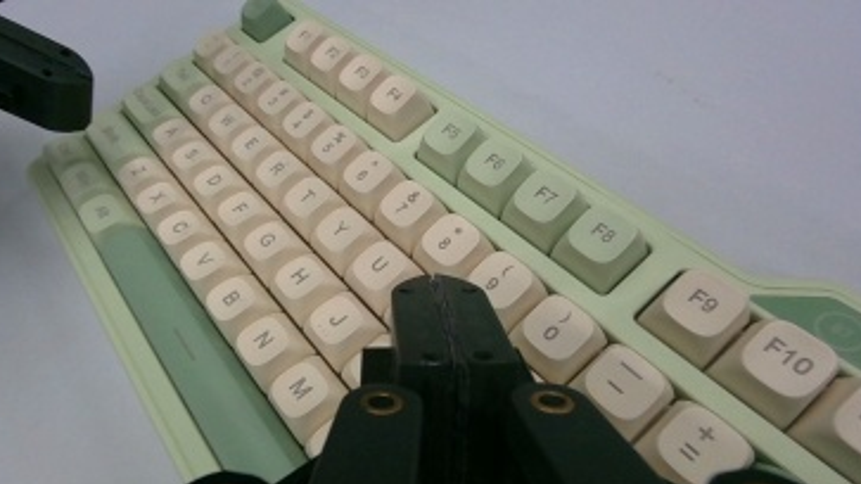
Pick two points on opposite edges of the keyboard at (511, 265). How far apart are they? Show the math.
Physical size ≈ 24.8 cm
Opposite edges: (55, 222), (860, 299)
Size in pixels = √((860 - 55)² + (299 - 222)²) = 809 px
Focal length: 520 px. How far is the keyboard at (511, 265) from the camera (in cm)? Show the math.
Distance = focal length · physical size / size in pixels = 520 · 24.8 / 809 = 15.9 cm
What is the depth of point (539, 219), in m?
0.14
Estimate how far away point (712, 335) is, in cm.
11.4
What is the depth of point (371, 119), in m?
0.18
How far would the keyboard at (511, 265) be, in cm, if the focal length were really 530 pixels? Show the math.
Distance = focal length · physical size / size in pixels = 530 · 24.8 / 809 = 16.2 cm
